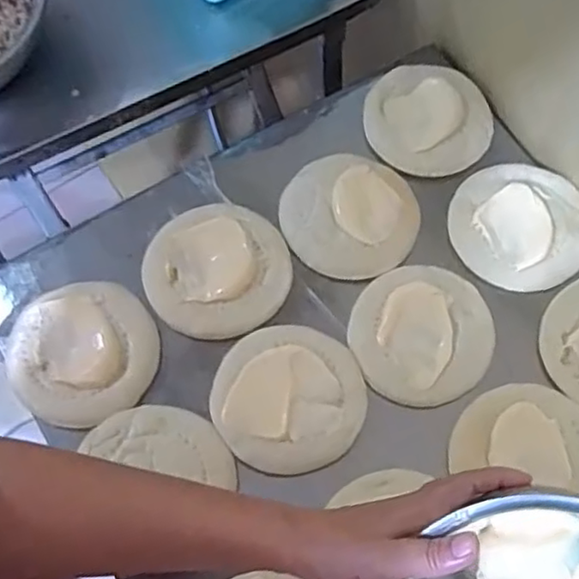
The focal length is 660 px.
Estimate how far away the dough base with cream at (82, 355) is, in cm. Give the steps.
Endpoints: (3, 355), (160, 355)
Real size ≈ 15.3 cm
Size in pixels = 160 - 3 = 157 px
Depth = focal length · real size / size in pixels = 660 · 15.3 / 157 = 64.3 cm
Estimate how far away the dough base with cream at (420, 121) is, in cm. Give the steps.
Endpoints: (363, 121), (494, 121)
Real size ≈ 14.8 cm
Size in pixels = 494 - 363 = 131 px
Depth = focal length · real size / size in pixels = 660 · 14.8 / 131 = 74.6 cm
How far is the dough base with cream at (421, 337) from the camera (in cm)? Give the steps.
Endpoints: (346, 336), (495, 336)
Real size ≈ 15.1 cm
Size in pixels = 495 - 346 = 149 px
Depth = focal length · real size / size in pixels = 660 · 15.1 / 149 = 66.9 cm
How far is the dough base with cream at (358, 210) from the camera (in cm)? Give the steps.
Endpoints: (277, 218), (421, 218)
Real size ≈ 15.2 cm
Size in pixels = 421 - 277 = 144 px
Depth = focal length · real size / size in pixels = 660 · 15.2 / 144 = 69.7 cm
